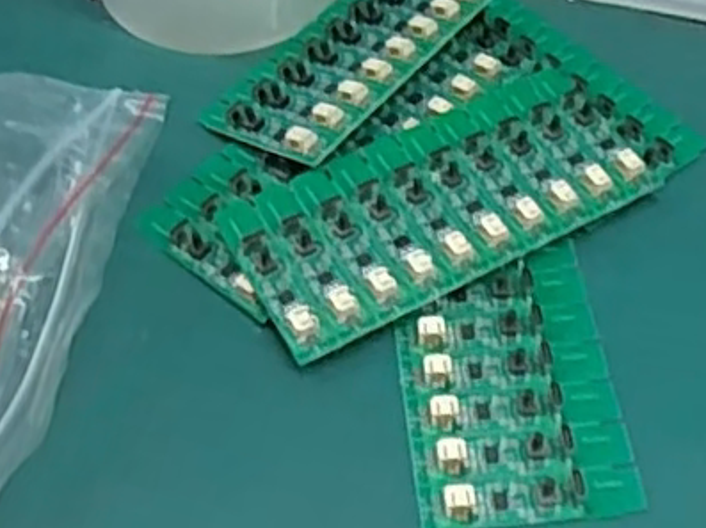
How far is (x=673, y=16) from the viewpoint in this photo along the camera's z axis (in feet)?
1.400

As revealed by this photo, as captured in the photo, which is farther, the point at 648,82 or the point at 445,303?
the point at 648,82

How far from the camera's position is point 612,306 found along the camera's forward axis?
0.341 meters

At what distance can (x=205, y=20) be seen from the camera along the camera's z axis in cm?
41.4

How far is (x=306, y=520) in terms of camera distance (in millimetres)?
299

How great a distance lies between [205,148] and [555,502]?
0.176 meters

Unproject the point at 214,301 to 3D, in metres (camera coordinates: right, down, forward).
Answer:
(-0.044, 0.012, 0.340)

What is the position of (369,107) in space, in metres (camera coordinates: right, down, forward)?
(0.006, -0.056, 0.373)

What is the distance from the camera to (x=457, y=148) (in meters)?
0.362

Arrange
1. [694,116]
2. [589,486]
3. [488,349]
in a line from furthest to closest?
[694,116]
[488,349]
[589,486]

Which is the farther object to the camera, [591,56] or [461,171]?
[591,56]

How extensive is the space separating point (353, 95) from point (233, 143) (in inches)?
1.82

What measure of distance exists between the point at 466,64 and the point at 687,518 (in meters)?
0.180

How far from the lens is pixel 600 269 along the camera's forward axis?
1.149 ft

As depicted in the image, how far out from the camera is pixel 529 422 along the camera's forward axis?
0.314 metres

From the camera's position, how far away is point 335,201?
350 millimetres

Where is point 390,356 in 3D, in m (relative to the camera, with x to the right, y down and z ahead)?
(0.012, 0.028, 0.330)

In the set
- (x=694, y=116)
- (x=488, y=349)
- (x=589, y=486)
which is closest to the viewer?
(x=589, y=486)

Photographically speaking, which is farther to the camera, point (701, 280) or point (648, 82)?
point (648, 82)

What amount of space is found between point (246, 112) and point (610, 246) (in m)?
0.137

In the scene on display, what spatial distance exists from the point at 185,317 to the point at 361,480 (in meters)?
0.077

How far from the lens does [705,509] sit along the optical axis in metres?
0.299

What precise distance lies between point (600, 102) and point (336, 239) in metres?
0.114
